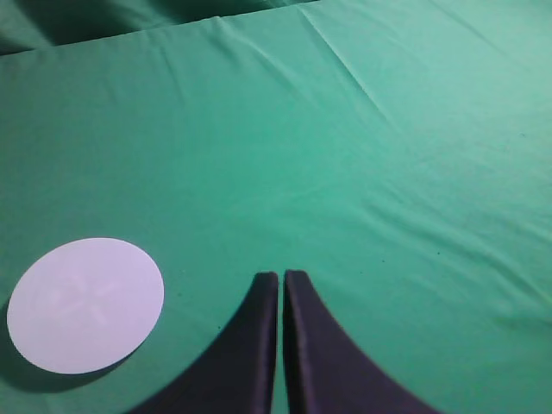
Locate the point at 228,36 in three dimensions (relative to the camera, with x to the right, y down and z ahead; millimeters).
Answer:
(-68, -225, 615)

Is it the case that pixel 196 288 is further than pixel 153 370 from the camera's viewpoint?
Yes

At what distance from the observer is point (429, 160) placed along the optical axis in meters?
0.47

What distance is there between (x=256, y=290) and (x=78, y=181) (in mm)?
396

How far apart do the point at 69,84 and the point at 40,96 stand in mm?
36

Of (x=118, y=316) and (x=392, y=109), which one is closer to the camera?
(x=118, y=316)

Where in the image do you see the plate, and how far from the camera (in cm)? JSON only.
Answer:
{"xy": [84, 304], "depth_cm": 35.0}

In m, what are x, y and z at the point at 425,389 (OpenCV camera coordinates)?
(0.112, 0.148, 0.322)

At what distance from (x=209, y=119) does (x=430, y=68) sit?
30.8 centimetres

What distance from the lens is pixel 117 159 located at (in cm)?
46.2

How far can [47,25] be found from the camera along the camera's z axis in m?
0.59

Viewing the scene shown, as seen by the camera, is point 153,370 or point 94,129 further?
point 94,129

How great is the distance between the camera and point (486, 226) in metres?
0.41

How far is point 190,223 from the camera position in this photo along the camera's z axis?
0.41 metres

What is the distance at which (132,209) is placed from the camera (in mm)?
422

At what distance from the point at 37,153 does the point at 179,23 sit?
0.985 feet

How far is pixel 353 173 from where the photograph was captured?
45.6 cm

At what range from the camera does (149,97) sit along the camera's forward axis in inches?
20.86
